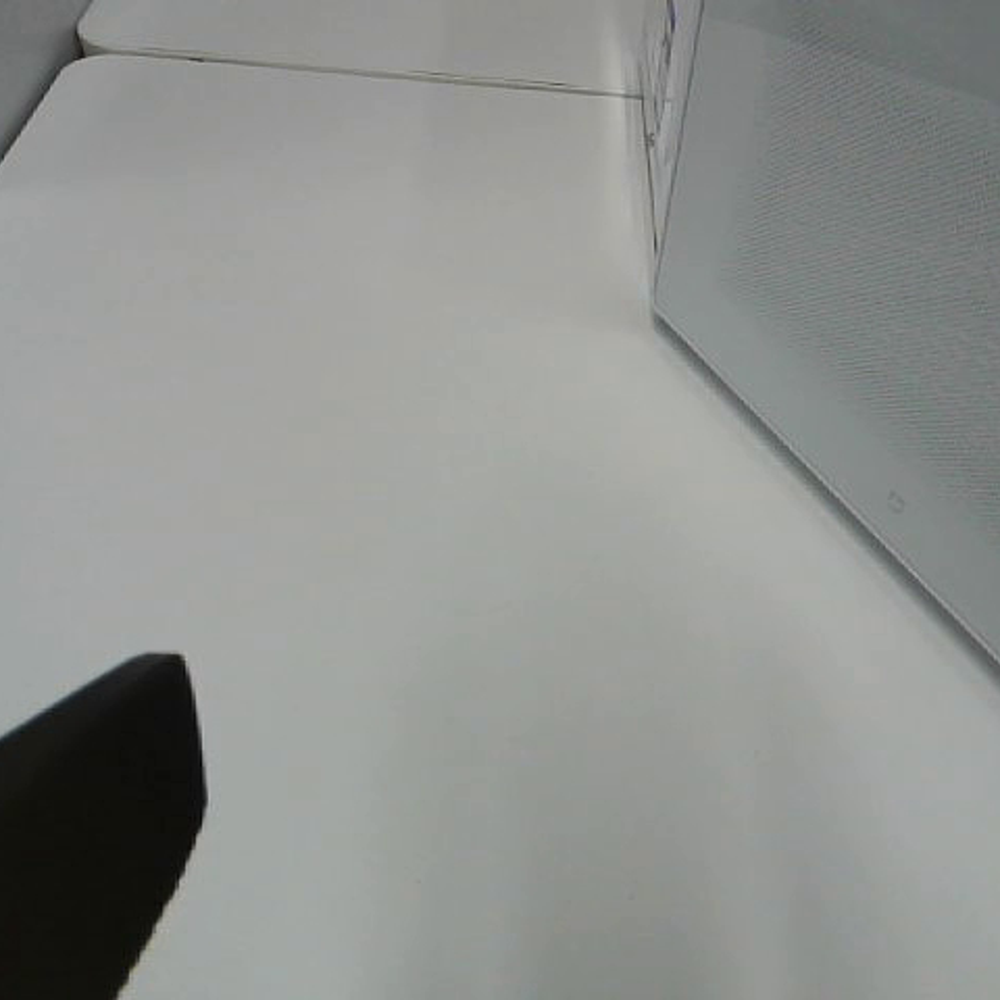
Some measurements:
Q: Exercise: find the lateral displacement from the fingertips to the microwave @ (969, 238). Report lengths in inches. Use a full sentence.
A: Measured sideways from the fingers, the position of the microwave is 4.7 in right.
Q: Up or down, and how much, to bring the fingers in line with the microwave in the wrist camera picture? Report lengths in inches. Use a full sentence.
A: From the hand camera's perspective, the microwave is offset from the gripper centerline by 0.7 in up.
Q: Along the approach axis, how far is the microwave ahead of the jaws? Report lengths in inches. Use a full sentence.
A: Counting only the direction the gripper points, the microwave is ahead of the jaw tips by 9.5 in.
